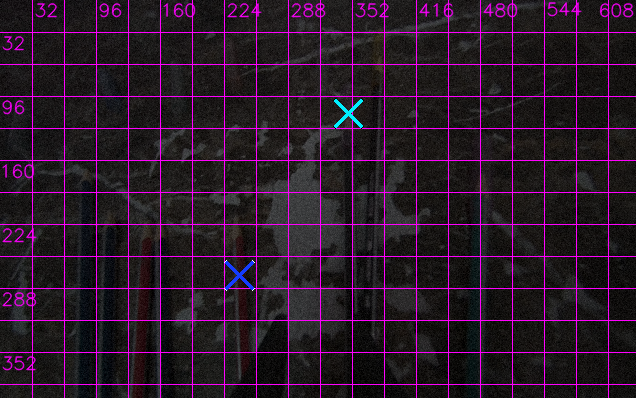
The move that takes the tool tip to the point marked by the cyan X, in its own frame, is one inch right, three inches up and four inches forward.
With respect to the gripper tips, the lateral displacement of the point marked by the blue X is two inches left.
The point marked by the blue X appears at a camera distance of five inches.
